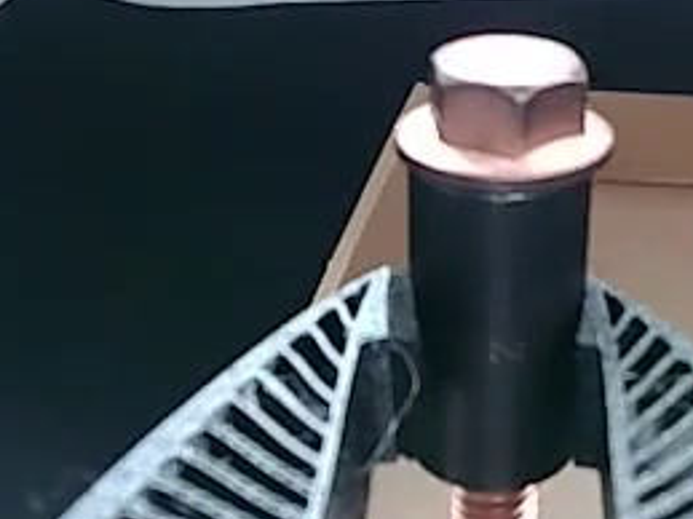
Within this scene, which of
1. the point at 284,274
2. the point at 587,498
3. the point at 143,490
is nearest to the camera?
the point at 143,490

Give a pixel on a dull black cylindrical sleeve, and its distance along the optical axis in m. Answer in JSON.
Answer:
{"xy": [493, 357], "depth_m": 0.127}

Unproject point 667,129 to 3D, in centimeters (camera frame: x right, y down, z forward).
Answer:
(10.0, -4.0, 37.2)

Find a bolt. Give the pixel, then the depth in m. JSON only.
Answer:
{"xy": [517, 108], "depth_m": 0.116}

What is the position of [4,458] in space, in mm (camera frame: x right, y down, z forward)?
(-105, 60, 410)

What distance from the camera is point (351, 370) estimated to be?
12.1 centimetres

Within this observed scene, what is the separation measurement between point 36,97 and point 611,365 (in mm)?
446

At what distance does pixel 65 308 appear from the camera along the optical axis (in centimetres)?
44.4

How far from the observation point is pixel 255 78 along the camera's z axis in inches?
19.45

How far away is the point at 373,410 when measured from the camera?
125mm

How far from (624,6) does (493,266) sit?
1.191 ft

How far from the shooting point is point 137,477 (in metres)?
0.104

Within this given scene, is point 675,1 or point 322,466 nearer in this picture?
point 322,466

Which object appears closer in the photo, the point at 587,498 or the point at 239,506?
the point at 239,506

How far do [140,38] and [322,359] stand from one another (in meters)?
0.432

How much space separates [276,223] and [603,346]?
321 mm

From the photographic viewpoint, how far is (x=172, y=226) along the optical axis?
45.3 cm

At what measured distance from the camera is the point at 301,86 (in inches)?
18.97

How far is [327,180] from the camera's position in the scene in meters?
0.445
